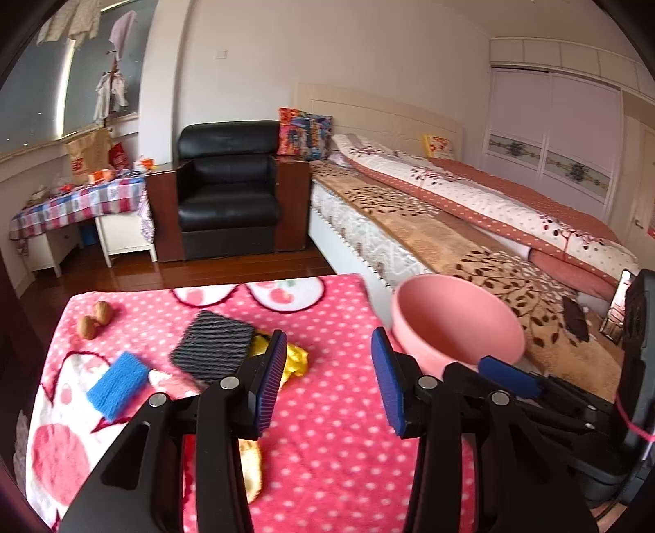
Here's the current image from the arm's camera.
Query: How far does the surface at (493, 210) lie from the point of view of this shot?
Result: Approx. 62.5 cm.
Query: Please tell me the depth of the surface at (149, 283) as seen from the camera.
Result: Approx. 111.8 cm.
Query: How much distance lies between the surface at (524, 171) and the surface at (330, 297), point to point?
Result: Approx. 288.0 cm.
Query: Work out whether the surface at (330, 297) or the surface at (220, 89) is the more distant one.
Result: The surface at (220, 89).
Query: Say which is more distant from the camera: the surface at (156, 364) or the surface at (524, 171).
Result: The surface at (524, 171).
